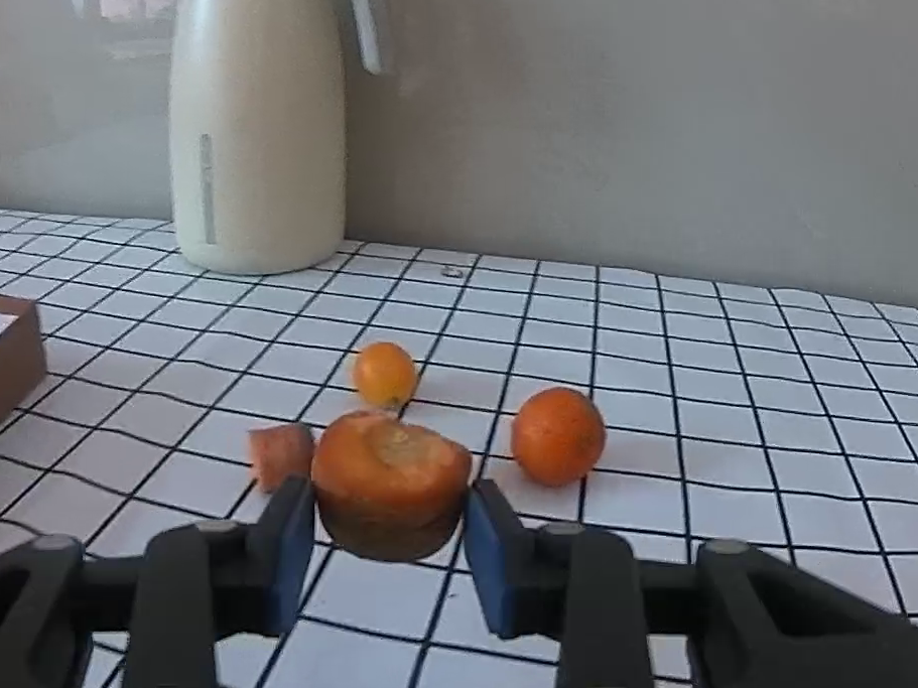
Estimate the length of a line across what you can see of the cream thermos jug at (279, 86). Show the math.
Actual size ≈ 12.5 cm
Opposite edges: (170, 86), (343, 86)
Apparent size = 343 - 170 = 173 px
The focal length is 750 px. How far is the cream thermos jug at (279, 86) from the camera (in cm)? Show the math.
Depth = focal length · actual size / apparent size = 750 · 12.5 / 173 = 54.2 cm
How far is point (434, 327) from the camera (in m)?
0.476
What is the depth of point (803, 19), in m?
0.476
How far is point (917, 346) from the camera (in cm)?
45.7
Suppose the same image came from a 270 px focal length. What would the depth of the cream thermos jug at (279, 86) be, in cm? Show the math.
Depth = focal length · actual size / apparent size = 270 · 12.5 / 173 = 19.5 cm
